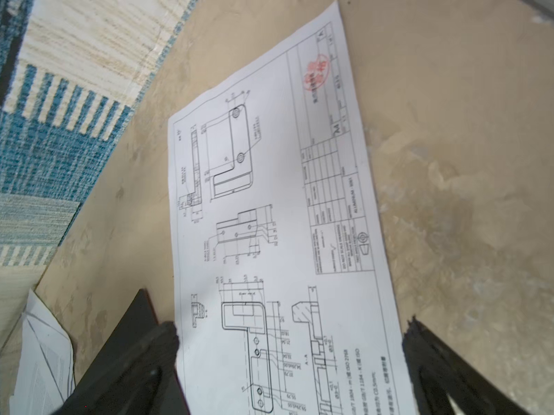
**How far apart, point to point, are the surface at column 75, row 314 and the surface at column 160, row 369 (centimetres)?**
Close to 42.8 centimetres.

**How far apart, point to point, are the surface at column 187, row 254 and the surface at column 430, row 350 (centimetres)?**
Close to 21.4 centimetres.

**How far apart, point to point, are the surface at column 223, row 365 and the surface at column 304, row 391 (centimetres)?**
Close to 7.6 centimetres.

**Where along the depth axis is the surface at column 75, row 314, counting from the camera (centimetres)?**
It's 39.4 centimetres away.

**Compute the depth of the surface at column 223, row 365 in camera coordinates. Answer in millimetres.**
Estimated at 199 millimetres.

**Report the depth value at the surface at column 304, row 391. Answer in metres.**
The surface at column 304, row 391 sits about 0.157 metres away.

